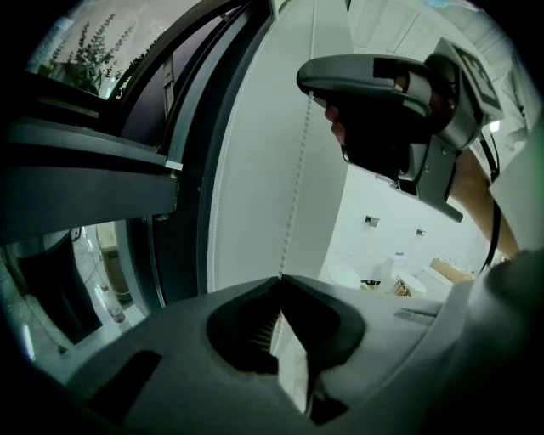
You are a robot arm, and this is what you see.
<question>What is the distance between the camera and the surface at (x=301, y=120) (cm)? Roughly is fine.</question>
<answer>about 19 centimetres</answer>
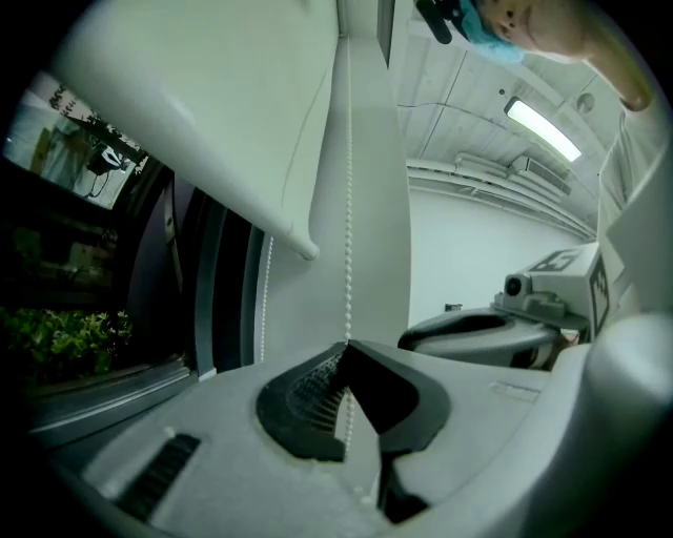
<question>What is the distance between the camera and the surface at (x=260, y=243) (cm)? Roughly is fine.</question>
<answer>about 23 centimetres</answer>
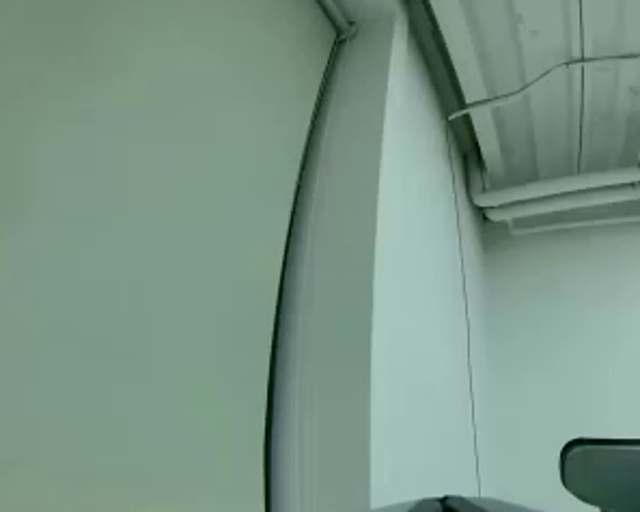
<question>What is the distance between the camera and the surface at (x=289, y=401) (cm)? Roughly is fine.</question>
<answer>about 59 centimetres</answer>
